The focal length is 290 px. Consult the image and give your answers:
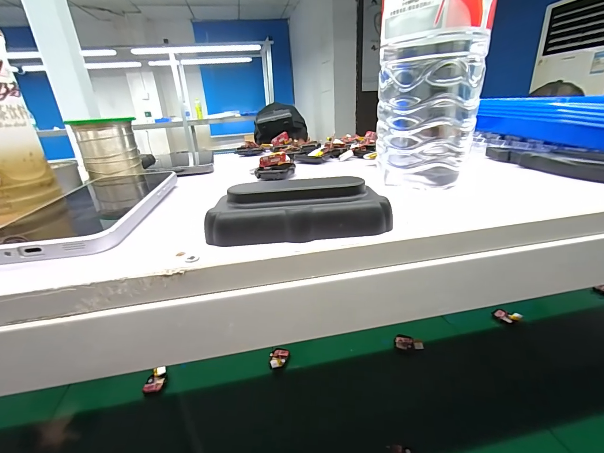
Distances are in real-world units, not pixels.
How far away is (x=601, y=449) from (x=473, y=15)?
0.63m

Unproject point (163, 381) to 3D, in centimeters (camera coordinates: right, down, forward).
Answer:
(-27.0, 30.5, 57.5)

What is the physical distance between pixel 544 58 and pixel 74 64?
2.37 meters

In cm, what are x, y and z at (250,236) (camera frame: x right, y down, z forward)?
(-2.9, 0.5, 16.5)

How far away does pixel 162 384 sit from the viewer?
56.8 cm

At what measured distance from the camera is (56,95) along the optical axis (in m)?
0.43

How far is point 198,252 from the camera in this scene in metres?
0.16

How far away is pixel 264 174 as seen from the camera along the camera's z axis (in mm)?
303

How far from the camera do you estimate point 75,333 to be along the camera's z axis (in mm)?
145

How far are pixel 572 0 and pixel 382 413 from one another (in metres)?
2.37

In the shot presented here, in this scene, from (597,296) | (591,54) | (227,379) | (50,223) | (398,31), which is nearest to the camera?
(398,31)

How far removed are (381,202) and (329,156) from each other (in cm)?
22.9

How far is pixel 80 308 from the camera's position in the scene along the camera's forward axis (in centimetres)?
14.2

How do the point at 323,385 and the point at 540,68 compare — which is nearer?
the point at 323,385

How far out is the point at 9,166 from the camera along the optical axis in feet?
0.68

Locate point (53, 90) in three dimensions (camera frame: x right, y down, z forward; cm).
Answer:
(-36.5, -20.1, 43.1)

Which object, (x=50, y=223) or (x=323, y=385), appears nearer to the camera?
(x=50, y=223)

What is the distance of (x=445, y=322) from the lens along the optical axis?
0.68 m

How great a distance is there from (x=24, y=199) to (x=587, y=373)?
1.49 m

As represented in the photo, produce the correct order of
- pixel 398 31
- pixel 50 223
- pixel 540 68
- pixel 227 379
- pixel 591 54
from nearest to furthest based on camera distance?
pixel 398 31 → pixel 50 223 → pixel 227 379 → pixel 591 54 → pixel 540 68

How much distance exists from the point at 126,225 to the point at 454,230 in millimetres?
202

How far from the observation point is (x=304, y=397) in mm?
584
